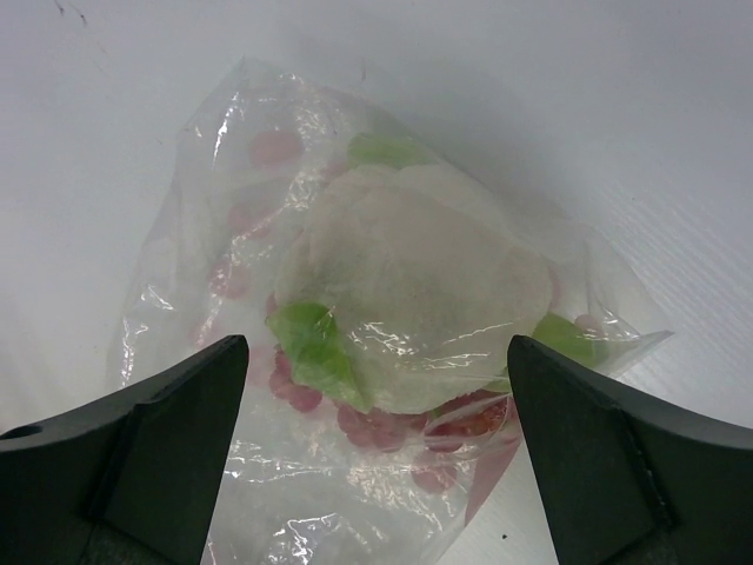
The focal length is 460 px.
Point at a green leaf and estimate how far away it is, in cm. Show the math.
Pixel: (304, 326)
Opposite edges: (292, 304), (337, 400)
Apparent size = sqrt((337 - 292)**2 + (400 - 304)**2) = 106 px
Physical size ~ 4.2 cm
Distance from the camera = focal length * physical size / apparent size = 460 * 4.2 / 106 = 18.2 cm
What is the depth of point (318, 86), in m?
0.25
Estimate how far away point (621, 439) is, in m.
0.08
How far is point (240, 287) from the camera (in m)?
0.28
